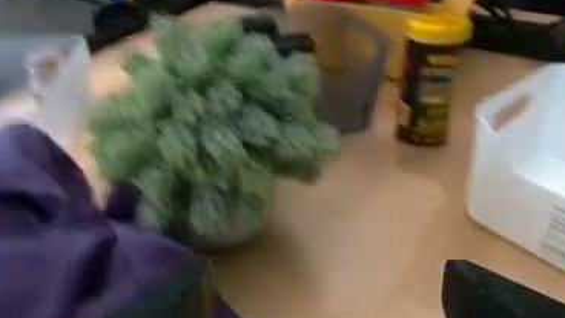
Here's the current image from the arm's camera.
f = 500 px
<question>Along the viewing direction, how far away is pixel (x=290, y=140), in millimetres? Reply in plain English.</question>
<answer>Relative to the camera, pixel (x=290, y=140) sits at a depth of 286 mm.</answer>
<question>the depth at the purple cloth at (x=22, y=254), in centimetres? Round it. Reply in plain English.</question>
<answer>The camera sees the purple cloth at (x=22, y=254) at a depth of 22 cm.</answer>
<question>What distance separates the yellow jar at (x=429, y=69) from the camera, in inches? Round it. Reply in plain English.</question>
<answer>The distance between the lens and the yellow jar at (x=429, y=69) is 17 in.</answer>
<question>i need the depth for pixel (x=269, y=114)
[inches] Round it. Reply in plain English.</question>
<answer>The camera sees pixel (x=269, y=114) at a depth of 12 in.</answer>
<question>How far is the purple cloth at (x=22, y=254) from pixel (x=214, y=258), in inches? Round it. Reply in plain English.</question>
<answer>The 3D distance between the purple cloth at (x=22, y=254) and pixel (x=214, y=258) comes to 6 in.</answer>
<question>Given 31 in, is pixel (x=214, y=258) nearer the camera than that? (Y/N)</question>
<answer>Y</answer>
